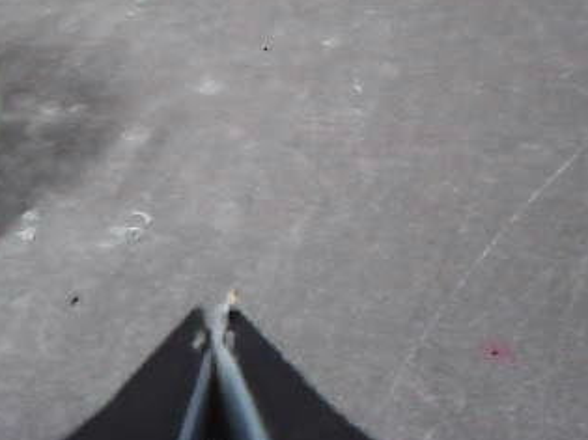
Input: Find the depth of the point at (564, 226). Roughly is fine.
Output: 0.35 meters
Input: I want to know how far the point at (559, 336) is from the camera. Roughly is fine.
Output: 0.30 meters
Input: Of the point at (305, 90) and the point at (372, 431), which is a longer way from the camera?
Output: the point at (305, 90)
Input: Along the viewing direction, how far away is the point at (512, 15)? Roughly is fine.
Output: 0.53 meters
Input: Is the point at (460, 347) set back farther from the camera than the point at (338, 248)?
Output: nope
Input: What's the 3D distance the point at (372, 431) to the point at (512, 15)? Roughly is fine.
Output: 0.34 meters
